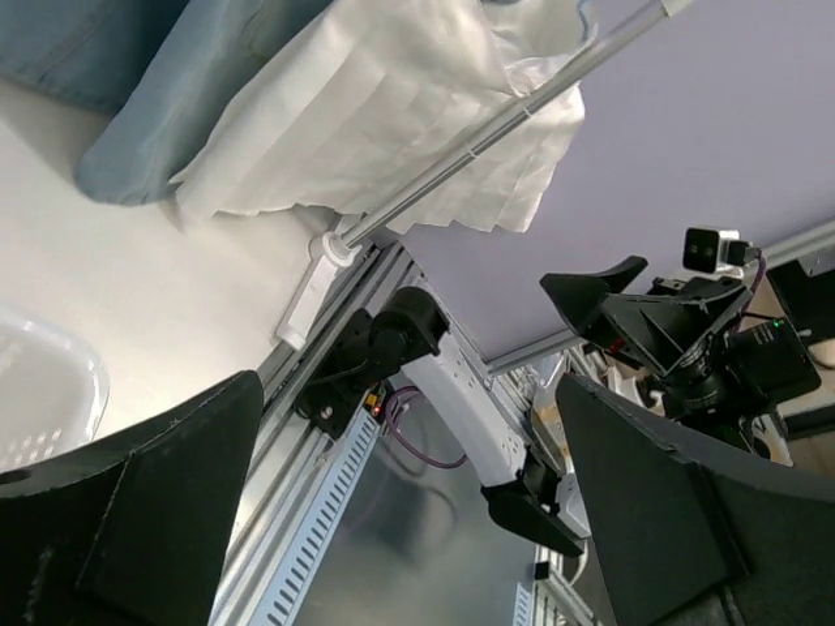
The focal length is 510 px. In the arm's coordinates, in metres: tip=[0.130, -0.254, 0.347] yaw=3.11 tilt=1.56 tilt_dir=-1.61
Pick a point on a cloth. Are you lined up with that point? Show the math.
Cloth: at (384, 84)
Going straight down, the gripper lands at: (8, 567)
Error right in the picture ≈ 0.049 m
Error up in the picture ≈ 0.380 m
Picture right, in the arm's axes = (cos(yaw), sin(yaw)) = (cos(3.11), sin(3.11)) = (-1.000, 0.032)
Picture up, in the arm's axes = (-sin(yaw), cos(yaw)) = (-0.032, -1.000)
Move = error right × picture right + error up × picture up = 0.049 × (-1.000, 0.032) + 0.380 × (-0.032, -1.000) = (-0.061, -0.378) m
Target = tip + move = (0.130, -0.254) + (-0.061, -0.378) = (0.069, -0.632) m
Distance to move = √((-0.061)² + (-0.378)²) = 0.383 m
Lined up (within 0.02 m)? 0.383 ≥ 0.02, so no
